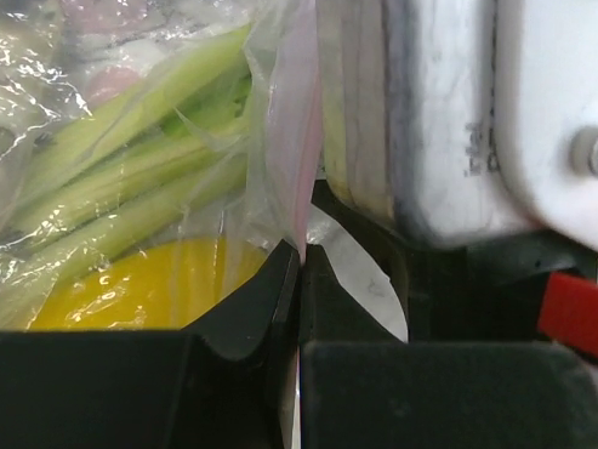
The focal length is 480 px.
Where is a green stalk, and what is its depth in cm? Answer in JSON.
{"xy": [126, 117], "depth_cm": 19.6}
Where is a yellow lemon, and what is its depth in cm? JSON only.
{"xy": [164, 286], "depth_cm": 19.9}
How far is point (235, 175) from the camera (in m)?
0.21
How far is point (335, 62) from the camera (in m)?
0.07
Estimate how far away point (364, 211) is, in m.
0.07
